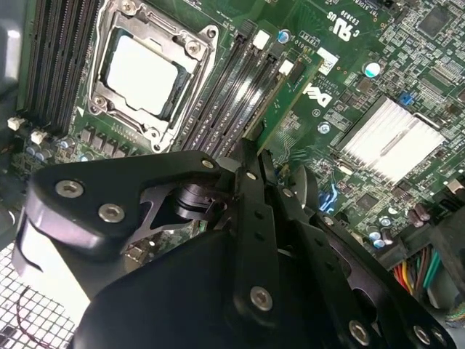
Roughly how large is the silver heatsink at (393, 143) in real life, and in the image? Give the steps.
Physical span ≈ 4.0 cm
Edges: (374, 172), (413, 115)
Apparent span = √((413 − 374)² + (172 − 115)²) = 69 px
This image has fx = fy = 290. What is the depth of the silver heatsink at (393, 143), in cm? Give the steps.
Distance from the camera = focal length × physical span ÷ apparent span = 290 × 4.0 ÷ 69 = 16.8 cm
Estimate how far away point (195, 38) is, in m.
0.175
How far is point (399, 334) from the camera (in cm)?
8.0
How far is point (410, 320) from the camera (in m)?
0.084
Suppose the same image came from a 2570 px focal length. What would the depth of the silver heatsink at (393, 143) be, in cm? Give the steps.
Distance from the camera = focal length × physical span ÷ apparent span = 2570 × 4.0 ÷ 69 = 149.0 cm
